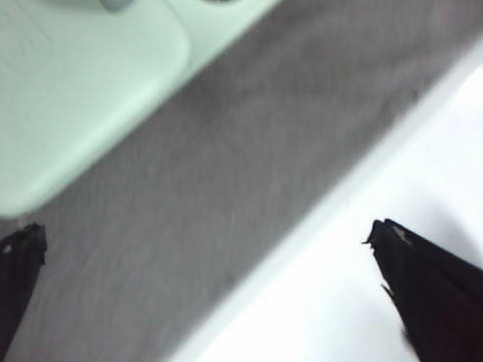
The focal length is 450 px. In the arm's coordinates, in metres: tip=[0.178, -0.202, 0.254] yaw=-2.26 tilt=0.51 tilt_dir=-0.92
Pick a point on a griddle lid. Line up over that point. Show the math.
Griddle lid: at (18, 69)
Where the gripper would land: (176, 206)
Error right in the image ~ -0.095 m
Error up in the image ~ 0.082 m
Image right, in the arm's axes = (cos(yaw), sin(yaw)) = (cos(-2.26), sin(-2.26)) = (-0.636, -0.772)
Image up, in the arm's axes = (-sin(yaw), cos(yaw)) = (0.772, -0.636)
Move = error right * image right + error up * image up = -0.095 * (-0.636, -0.772) + 0.082 * (0.772, -0.636) = (0.124, 0.021) m
Goal = tip + move = (0.178, -0.202) + (0.124, 0.021) = (0.302, -0.181) m
Length of the move = sqrt(0.124**2 + 0.021**2) = 0.126 m
Lined up before the move (within 0.02 m)? 0.126 >= 0.02, so no
